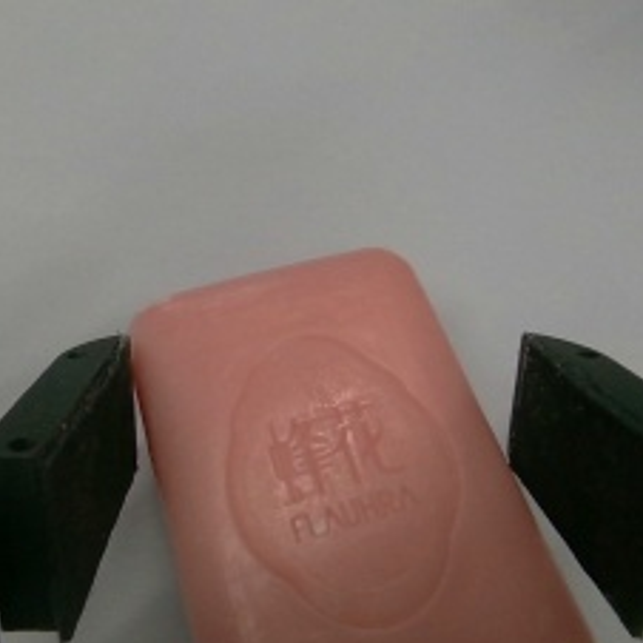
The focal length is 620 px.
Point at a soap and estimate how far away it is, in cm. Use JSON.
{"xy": [365, 564], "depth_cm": 8.5}
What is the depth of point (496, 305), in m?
0.136
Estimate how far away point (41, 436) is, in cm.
7.0
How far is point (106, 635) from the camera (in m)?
0.106
